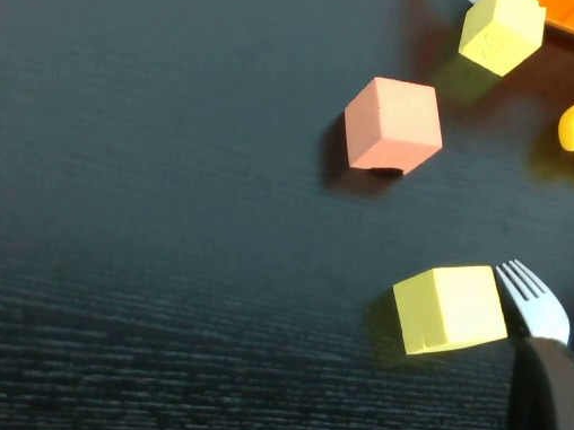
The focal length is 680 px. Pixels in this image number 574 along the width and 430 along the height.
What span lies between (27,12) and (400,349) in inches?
9.64

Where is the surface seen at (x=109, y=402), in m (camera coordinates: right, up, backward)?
(-0.073, -0.077, -0.282)

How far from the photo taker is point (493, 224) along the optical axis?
0.399 meters

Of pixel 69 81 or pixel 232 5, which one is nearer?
pixel 69 81

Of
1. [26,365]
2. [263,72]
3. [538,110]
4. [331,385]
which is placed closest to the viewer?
[26,365]

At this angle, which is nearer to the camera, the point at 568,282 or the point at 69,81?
the point at 69,81

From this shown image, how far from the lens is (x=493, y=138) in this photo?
42.3 centimetres

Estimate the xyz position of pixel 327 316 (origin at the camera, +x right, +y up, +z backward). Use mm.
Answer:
(20, -50, -335)

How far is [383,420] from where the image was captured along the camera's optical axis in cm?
32.6

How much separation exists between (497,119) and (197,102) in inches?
7.75

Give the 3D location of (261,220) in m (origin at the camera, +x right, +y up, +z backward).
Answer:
(-0.013, -0.003, -0.339)

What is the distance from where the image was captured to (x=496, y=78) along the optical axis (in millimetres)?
444

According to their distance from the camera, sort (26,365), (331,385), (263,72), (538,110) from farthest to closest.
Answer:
1. (538,110)
2. (263,72)
3. (331,385)
4. (26,365)

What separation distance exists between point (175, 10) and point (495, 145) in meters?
0.207

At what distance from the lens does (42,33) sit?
1.083 feet

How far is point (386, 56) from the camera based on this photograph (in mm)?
412

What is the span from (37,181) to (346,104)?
17.2 centimetres

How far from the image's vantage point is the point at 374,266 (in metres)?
0.355

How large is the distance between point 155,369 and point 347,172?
0.148 meters

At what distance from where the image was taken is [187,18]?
366mm

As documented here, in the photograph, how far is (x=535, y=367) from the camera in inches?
3.93

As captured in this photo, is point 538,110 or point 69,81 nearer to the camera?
point 69,81

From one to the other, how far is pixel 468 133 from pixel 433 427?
0.179 m
